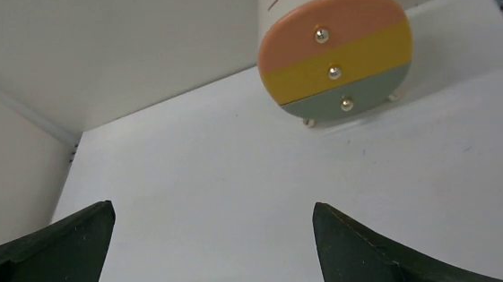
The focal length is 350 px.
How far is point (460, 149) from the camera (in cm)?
52.3
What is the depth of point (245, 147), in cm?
74.2
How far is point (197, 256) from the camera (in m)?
0.66
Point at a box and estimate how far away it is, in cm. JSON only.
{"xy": [333, 42], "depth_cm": 50.2}
